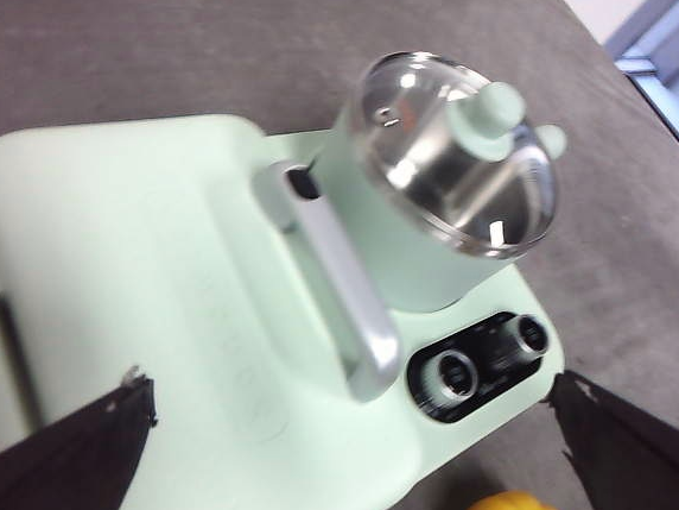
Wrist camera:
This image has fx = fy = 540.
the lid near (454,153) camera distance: 32.2 cm.
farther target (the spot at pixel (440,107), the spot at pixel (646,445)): The spot at pixel (440,107).
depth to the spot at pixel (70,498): 9.3 cm.
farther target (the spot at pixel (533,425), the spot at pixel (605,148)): The spot at pixel (605,148).
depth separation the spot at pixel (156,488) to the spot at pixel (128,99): 20.9 cm.
